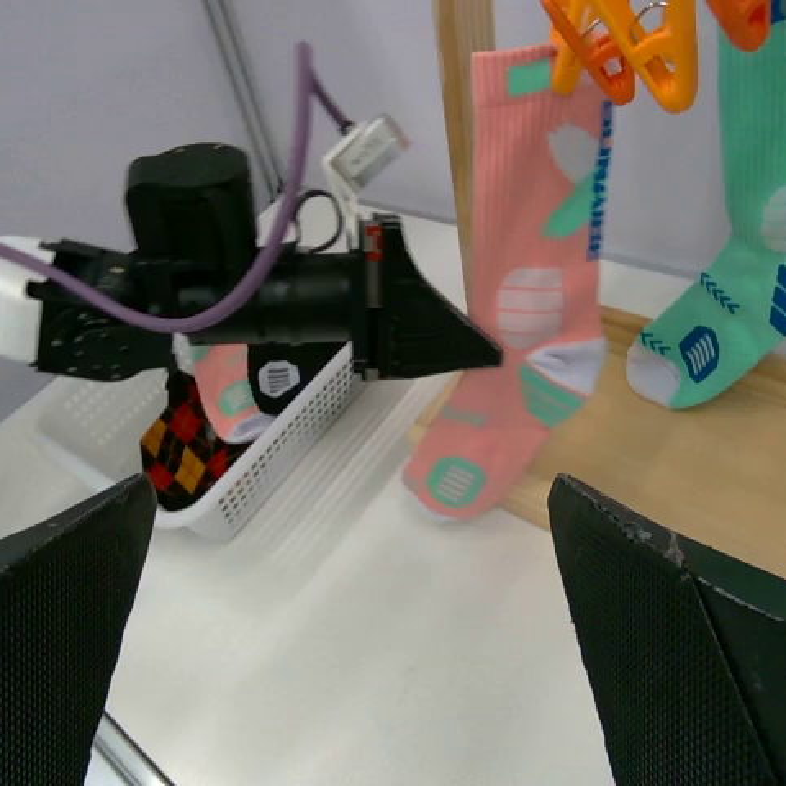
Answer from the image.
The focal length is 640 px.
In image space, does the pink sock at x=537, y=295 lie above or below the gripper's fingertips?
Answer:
above
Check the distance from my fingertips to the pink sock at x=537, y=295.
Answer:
11.2 in
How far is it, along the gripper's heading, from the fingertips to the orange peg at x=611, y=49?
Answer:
8.4 in
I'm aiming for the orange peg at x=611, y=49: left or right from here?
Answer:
right
